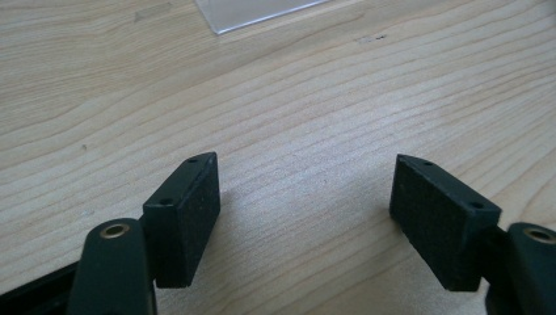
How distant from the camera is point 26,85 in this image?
13.6cm

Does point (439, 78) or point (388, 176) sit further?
point (439, 78)

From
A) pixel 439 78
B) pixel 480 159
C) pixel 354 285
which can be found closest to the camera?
pixel 354 285

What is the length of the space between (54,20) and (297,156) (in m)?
0.162

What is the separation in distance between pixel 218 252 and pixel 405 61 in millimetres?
129

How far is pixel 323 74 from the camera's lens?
141mm

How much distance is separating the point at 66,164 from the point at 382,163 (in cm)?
13.0

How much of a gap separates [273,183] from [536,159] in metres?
0.111

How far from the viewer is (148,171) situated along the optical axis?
11.4 cm

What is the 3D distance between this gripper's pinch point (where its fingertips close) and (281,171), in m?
0.009

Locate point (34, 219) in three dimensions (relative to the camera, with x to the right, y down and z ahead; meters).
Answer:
(-0.091, 0.023, 0.105)

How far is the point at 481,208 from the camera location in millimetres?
62

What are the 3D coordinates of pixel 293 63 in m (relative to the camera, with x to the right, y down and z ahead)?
(0.007, -0.049, 0.144)

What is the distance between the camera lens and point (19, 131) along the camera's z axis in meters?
0.123

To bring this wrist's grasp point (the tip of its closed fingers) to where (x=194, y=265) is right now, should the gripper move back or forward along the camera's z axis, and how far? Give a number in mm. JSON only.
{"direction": "back", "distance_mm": 41}

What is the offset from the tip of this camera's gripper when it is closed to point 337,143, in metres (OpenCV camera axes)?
(0.016, -0.012, 0.009)

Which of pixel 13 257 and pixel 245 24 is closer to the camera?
pixel 13 257

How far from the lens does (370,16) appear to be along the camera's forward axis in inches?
6.43

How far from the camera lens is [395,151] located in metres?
0.119

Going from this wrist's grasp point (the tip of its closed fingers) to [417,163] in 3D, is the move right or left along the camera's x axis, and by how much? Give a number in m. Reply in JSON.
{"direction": "right", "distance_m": 0.031}

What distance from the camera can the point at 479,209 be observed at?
61 millimetres

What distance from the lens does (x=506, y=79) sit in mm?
140

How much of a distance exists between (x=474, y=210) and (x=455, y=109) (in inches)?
3.45

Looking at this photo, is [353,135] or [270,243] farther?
[353,135]

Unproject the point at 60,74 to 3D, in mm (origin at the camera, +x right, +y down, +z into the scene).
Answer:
(-109, -42, 140)

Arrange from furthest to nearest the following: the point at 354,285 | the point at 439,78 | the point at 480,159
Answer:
the point at 439,78
the point at 480,159
the point at 354,285

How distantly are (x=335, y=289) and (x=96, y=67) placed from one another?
151mm
